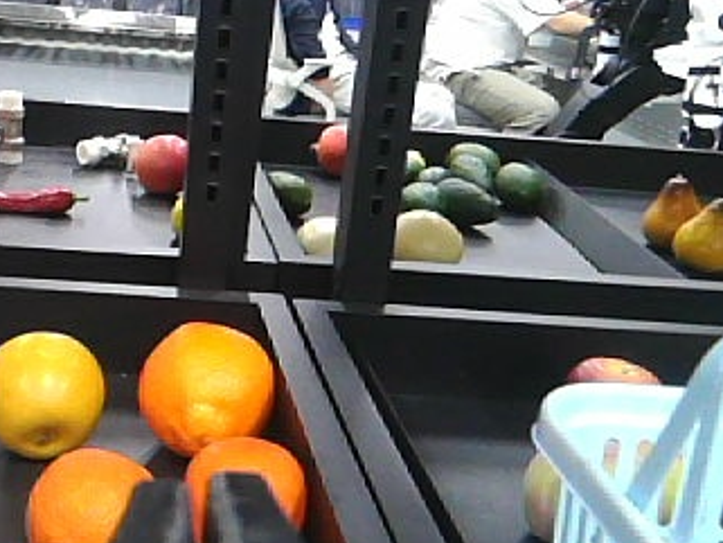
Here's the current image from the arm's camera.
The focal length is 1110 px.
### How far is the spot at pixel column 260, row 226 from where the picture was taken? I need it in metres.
1.096 metres

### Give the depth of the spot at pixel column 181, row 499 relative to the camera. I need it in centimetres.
12.8 centimetres

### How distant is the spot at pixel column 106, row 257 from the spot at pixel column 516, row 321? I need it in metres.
0.351 metres

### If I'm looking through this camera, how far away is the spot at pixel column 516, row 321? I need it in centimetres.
92.6 centimetres

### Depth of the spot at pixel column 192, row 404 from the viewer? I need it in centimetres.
71.9 centimetres

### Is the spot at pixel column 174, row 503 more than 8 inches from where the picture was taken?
Nope

